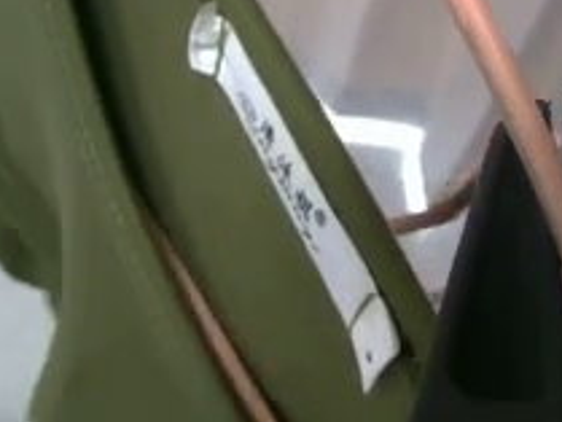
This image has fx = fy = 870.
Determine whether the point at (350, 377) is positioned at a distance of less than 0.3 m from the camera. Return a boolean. true
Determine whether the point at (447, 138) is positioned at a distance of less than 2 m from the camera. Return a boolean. true
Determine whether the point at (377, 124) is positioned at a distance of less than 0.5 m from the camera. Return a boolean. false
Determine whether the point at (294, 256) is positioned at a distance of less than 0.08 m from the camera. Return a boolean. false
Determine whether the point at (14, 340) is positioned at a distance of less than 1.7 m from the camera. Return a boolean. true
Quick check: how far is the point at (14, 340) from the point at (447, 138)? Roughly 582 mm.
